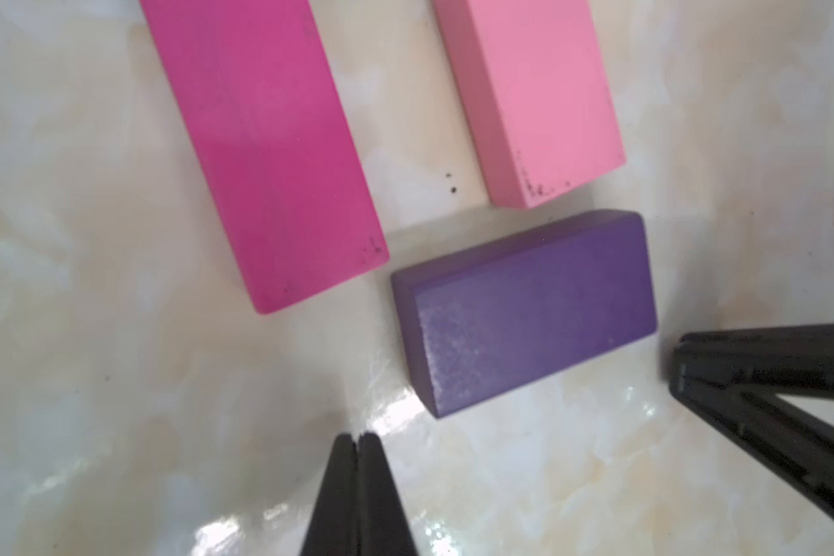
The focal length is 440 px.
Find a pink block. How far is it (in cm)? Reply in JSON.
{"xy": [229, 13], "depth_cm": 7.8}
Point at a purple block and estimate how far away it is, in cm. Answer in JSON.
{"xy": [514, 308], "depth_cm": 9.7}
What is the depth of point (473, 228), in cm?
11.0
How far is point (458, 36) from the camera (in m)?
0.096
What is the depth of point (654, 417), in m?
0.127
